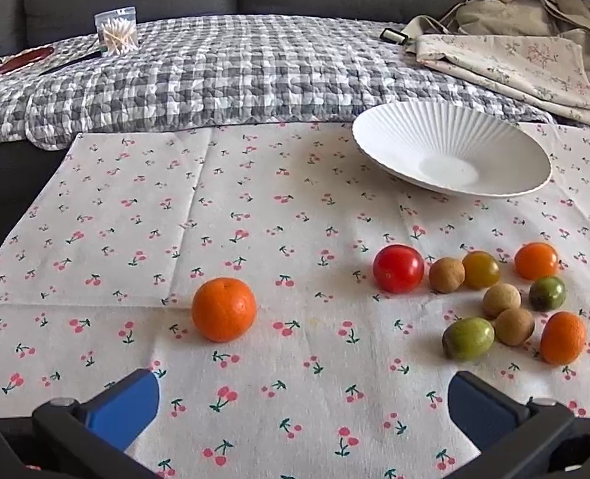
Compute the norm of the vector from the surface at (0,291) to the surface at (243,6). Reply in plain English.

Straight-line distance, the surface at (0,291) to the surface at (243,6): 87.6 cm.

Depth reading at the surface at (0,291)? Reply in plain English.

The surface at (0,291) sits 31.7 cm from the camera.

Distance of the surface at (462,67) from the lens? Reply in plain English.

The distance from the camera to the surface at (462,67) is 57.4 cm.

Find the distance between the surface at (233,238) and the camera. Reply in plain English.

The depth at the surface at (233,238) is 37.3 cm.

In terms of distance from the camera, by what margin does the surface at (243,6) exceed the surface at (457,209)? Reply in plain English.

Seen from the camera, the surface at (243,6) lies further off than the surface at (457,209) by about 54.5 cm.

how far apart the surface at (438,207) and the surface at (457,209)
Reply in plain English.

The actual distance between the surface at (438,207) and the surface at (457,209) is close to 1.8 cm.

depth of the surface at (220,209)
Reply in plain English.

Relative to the camera, the surface at (220,209) sits at a depth of 40.5 cm.

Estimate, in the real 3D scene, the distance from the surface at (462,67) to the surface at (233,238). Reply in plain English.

As the crow flies, the surface at (462,67) to the surface at (233,238) is 43.2 cm.

